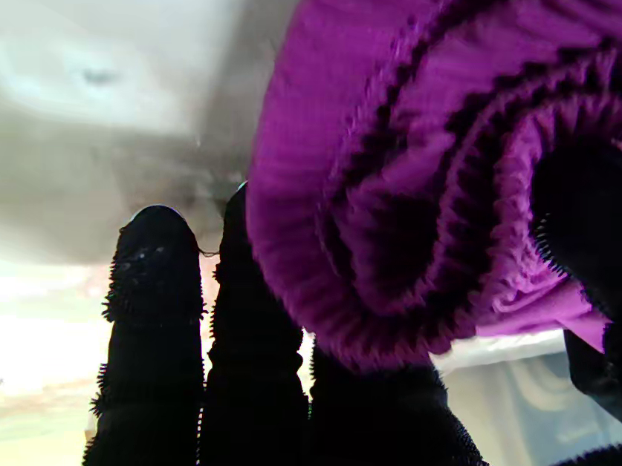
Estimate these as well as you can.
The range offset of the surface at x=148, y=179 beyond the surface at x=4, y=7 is 3.6 centimetres.
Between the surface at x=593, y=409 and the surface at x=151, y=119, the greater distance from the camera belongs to the surface at x=593, y=409.
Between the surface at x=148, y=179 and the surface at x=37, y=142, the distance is 2.0 centimetres.
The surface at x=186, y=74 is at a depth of 6.7 centimetres.
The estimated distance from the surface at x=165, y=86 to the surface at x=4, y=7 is 2.2 centimetres.
